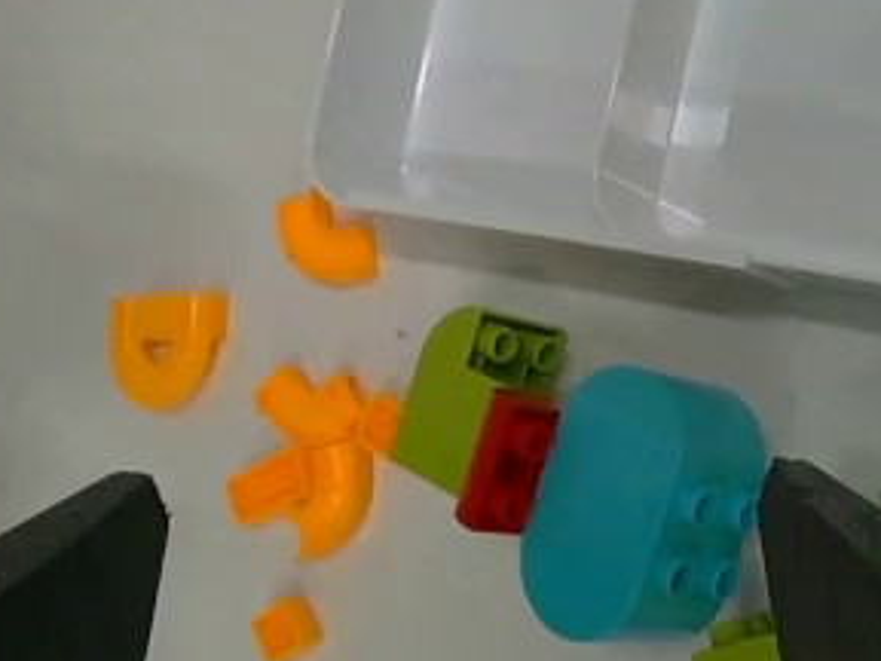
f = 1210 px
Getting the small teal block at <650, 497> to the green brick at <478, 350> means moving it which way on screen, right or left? Left
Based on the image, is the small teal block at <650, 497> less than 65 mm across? Yes
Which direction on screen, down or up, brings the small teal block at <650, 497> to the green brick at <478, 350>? Up
